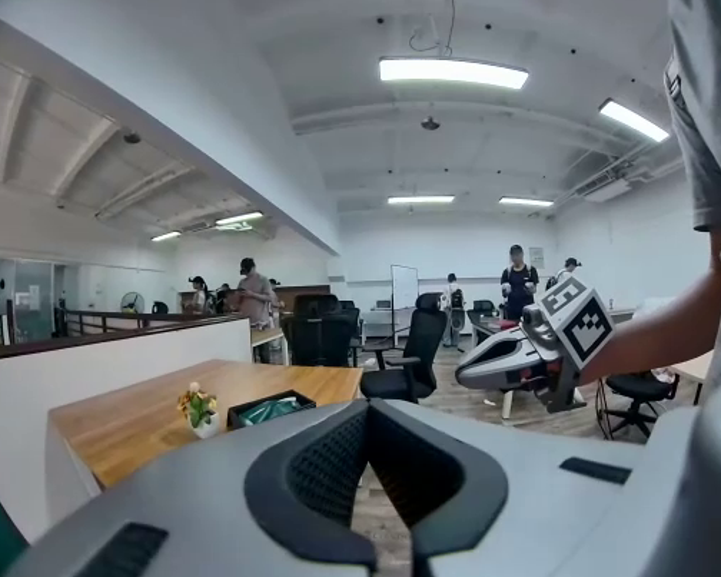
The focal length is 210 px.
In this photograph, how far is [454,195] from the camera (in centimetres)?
365.5

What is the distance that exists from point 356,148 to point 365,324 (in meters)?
3.70

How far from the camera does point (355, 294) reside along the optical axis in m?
5.21

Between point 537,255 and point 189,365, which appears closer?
point 189,365

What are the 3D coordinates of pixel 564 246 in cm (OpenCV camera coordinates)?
(497.9, -103.1, 403.2)

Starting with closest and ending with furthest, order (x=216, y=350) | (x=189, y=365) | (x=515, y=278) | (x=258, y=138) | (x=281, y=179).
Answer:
(x=189, y=365) < (x=216, y=350) < (x=258, y=138) < (x=281, y=179) < (x=515, y=278)

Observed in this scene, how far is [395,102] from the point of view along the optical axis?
2.23 m

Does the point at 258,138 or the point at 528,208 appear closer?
the point at 258,138

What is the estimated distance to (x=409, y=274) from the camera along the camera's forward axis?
15.189 ft

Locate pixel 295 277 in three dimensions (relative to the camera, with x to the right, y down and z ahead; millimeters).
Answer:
(-1678, -296, 5426)

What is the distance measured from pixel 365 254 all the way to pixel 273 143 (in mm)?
3347

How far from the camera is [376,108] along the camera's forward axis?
2288 mm

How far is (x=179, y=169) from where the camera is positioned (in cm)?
289.0

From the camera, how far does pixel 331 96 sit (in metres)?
2.16

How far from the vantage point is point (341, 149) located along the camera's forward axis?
3184mm

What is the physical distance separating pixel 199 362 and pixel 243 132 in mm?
1953

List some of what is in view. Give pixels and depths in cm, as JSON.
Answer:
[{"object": "tissue box", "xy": [271, 408], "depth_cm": 50.9}]

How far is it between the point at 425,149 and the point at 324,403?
12.592 ft
